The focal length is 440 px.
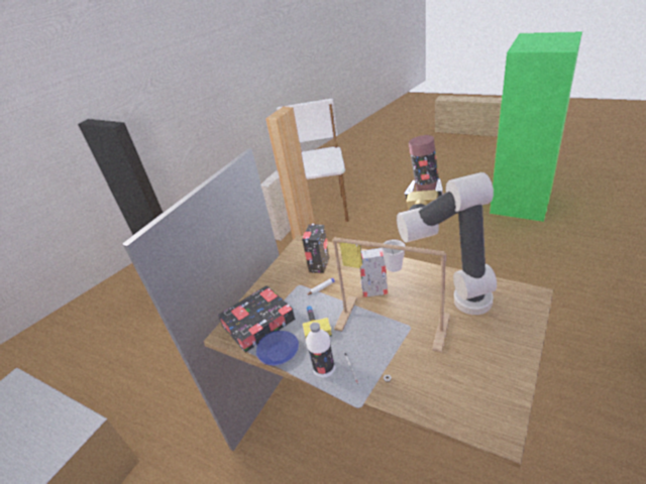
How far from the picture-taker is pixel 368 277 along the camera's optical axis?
154.1cm

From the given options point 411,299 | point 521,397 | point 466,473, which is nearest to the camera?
point 521,397

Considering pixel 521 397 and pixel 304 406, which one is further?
pixel 304 406

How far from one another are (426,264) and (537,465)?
1.01 m

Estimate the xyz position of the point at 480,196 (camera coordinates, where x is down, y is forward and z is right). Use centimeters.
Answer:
(-13.4, 128.5, 46.0)

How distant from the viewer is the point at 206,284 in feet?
5.62

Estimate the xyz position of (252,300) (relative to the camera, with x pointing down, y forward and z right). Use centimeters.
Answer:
(21.1, 157.6, -25.0)

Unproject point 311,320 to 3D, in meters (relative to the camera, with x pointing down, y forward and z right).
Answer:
(0.268, 1.516, -0.040)

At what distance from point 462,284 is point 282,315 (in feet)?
1.98

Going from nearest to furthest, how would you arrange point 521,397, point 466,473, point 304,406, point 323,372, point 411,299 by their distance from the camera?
point 521,397 → point 323,372 → point 411,299 → point 466,473 → point 304,406

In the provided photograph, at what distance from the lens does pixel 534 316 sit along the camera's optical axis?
142.1 centimetres

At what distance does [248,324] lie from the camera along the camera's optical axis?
1.49m

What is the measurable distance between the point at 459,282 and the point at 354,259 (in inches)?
14.38

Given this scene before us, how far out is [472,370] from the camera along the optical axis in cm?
129.4

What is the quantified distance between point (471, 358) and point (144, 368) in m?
1.99

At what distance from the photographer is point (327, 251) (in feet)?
5.78

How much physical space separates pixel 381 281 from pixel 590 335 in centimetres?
149.0

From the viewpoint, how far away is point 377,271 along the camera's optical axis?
152.6 cm

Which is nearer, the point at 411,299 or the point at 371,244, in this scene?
the point at 371,244

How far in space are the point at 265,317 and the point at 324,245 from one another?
0.38m

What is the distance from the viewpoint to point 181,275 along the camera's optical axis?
1583 millimetres

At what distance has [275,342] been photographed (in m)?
1.48
